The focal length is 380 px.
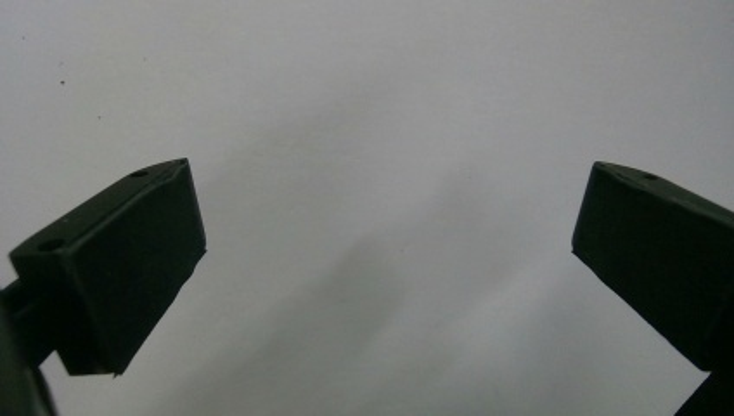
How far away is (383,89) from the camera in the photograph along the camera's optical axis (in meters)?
0.180

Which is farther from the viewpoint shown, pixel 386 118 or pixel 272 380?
pixel 386 118

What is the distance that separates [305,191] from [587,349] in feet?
0.406

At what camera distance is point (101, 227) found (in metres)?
0.059

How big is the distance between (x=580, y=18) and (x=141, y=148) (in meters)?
0.228

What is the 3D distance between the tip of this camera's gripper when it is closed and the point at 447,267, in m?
0.055

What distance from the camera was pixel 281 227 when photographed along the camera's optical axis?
15.5cm

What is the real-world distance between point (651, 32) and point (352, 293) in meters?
0.200

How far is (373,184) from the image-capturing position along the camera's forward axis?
0.161 metres

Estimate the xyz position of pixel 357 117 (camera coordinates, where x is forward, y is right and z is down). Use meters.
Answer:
(0.175, -0.005, -0.042)

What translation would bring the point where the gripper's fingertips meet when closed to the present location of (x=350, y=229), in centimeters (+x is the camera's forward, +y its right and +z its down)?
(4.6, -1.2, 1.3)

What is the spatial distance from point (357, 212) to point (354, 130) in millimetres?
40

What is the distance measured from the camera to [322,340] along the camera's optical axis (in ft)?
0.452

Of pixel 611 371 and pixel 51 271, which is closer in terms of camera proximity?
pixel 51 271

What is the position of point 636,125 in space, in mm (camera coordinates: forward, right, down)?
(170, 123, -38)

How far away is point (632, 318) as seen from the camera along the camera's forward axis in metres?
0.139

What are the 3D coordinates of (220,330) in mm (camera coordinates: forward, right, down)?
(140, -55, 46)

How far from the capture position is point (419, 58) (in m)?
0.187

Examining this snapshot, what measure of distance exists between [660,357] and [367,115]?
0.148 meters

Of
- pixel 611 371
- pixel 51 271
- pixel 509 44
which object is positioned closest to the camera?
pixel 51 271

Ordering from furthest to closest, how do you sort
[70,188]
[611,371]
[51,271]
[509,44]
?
1. [509,44]
2. [70,188]
3. [611,371]
4. [51,271]

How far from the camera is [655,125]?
17.0 centimetres

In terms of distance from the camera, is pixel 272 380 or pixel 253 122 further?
pixel 253 122

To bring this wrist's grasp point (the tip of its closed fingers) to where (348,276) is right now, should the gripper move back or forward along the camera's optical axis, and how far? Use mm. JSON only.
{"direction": "forward", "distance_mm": 39}

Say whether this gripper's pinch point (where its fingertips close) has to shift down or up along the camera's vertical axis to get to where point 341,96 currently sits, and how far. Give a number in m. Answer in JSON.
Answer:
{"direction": "up", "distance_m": 0.049}

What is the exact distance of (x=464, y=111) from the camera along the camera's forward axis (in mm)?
175

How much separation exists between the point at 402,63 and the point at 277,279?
119 millimetres
